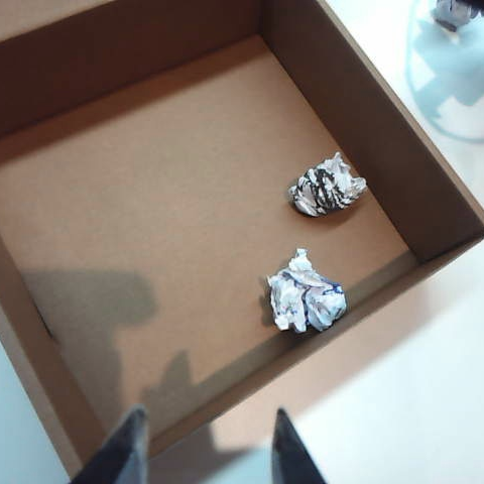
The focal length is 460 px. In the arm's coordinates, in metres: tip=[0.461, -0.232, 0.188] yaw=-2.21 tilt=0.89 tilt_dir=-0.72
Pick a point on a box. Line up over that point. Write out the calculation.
Box: pixel (118, 145)
Spot straight below the gripper: (204, 425)
Gap right in the image ≈ -0.058 m
Gap up in the image ≈ 0.149 m
Image right, in the arm's axes = (cos(yaw), sin(yaw)) = (cos(-2.21), sin(-2.21)) = (-0.597, -0.803)
Image up, in the arm's axes = (-sin(yaw), cos(yaw)) = (0.803, -0.597)
Move = gap right × image right + gap up × image up = -0.058 × (-0.597, -0.803) + 0.149 × (0.803, -0.597) = (0.154, -0.042) m
Target = tip + move = (0.461, -0.232) + (0.154, -0.042) = (0.615, -0.274) m
Length of the move = √(0.154² + (-0.042)²) = 0.160 m
Lined up before the move (within 0.02 m)? 0.160 ≥ 0.02, so no
